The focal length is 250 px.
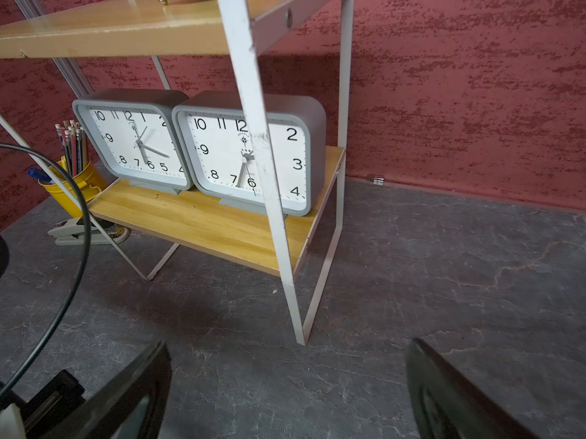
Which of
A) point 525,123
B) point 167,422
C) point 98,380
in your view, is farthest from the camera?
point 525,123

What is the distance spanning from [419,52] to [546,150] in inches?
10.44

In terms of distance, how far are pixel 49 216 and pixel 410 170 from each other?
0.827m

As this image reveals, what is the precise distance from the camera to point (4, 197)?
57.3 cm

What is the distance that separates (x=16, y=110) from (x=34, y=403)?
0.735 m

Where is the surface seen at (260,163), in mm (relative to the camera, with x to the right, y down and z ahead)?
(-19, -30, 140)

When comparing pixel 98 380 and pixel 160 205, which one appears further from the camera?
pixel 98 380

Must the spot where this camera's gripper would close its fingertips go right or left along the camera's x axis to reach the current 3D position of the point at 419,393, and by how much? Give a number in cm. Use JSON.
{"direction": "right", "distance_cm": 4.6}

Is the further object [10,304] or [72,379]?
[10,304]

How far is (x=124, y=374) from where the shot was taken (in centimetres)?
7.4

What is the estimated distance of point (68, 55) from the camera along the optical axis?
5.68 inches

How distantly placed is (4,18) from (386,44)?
2.695 ft

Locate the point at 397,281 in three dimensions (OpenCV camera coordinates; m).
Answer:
(0.159, 0.087, 0.384)

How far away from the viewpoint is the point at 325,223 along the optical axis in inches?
18.59

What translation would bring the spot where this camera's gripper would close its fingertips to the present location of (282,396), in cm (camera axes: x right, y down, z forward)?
(-1.0, 14.9, 20.3)

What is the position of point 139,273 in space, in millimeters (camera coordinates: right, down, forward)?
(-259, 84, 406)

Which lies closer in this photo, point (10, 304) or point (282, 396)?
point (282, 396)

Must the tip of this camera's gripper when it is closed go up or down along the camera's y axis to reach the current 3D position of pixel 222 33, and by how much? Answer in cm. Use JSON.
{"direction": "up", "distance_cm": 12.3}

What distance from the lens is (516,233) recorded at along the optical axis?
1.381 ft

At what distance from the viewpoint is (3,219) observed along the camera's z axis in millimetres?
580

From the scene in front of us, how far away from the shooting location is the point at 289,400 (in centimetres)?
29.6

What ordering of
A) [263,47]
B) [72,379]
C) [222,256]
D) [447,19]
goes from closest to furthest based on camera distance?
[263,47] < [72,379] < [222,256] < [447,19]

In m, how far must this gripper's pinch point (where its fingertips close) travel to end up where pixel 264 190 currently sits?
0.089

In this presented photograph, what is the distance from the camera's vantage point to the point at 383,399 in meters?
0.290

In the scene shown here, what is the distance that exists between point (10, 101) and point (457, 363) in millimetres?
995

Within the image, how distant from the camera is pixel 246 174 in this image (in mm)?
264

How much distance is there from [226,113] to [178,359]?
30.7 cm
